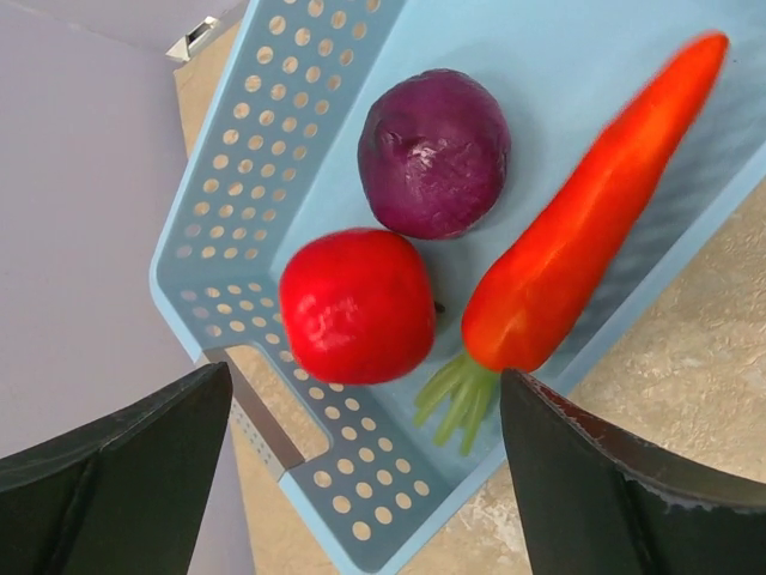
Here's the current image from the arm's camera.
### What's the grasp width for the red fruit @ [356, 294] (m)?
0.068 meters

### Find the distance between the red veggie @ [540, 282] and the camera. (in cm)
18.5 centimeters

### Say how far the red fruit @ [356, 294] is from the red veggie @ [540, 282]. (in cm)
7.8 centimeters

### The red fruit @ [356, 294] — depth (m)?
0.222 meters

